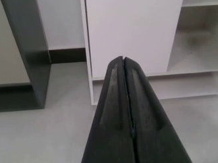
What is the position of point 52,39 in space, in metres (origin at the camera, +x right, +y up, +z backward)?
(-0.215, 0.159, -0.807)

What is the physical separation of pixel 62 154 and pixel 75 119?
0.121 meters

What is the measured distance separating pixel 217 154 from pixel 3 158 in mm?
594

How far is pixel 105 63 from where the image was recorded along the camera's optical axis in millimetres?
593

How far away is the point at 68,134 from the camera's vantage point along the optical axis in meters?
0.648

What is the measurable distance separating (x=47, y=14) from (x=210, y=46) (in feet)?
1.841

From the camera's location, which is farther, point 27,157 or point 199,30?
point 199,30

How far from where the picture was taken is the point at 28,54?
578 mm

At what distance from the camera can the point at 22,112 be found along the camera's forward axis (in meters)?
0.702

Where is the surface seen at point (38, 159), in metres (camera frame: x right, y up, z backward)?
(-0.196, -0.215, -0.594)

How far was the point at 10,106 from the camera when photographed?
68.6cm

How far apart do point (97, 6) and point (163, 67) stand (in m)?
0.268

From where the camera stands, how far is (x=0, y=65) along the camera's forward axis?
0.558 m

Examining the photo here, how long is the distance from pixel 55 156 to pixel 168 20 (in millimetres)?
469

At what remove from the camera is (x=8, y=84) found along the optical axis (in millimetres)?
609

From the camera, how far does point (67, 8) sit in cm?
72.6

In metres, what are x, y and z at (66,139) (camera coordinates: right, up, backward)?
(-0.128, -0.171, -0.636)

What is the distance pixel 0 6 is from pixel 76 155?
42.0 cm

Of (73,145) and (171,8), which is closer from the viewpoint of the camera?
(171,8)

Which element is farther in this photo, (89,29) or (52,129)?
(52,129)

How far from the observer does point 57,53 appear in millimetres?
844
